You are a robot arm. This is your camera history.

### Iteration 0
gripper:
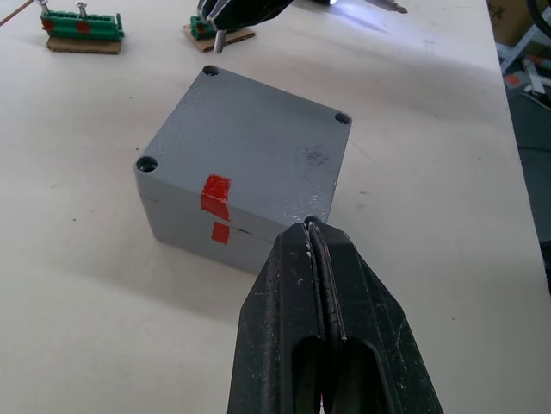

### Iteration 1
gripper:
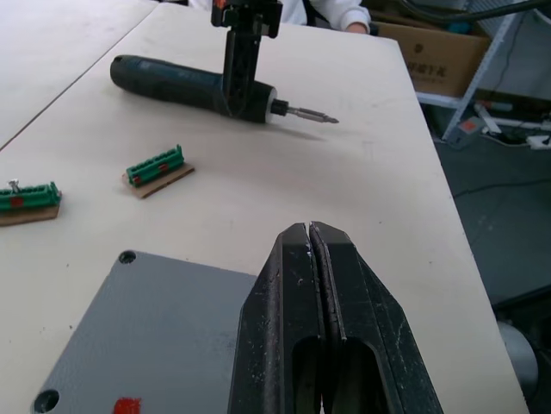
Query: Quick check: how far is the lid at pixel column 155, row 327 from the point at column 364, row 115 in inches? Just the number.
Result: 13.2
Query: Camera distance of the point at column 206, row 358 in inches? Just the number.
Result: 5.3
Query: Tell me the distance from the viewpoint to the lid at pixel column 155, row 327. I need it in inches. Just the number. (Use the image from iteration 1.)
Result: 5.6
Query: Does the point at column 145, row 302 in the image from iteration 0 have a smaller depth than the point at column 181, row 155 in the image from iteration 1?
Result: Yep
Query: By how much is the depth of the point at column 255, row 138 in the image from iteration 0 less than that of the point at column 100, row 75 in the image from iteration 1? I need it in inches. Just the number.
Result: 9.3
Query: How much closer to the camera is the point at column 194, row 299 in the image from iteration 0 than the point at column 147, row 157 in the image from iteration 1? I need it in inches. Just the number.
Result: 5.3
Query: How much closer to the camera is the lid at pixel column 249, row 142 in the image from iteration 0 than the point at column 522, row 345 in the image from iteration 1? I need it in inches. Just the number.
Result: 6.1
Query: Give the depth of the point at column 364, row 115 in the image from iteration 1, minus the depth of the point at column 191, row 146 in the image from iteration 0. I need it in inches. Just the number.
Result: 10.1
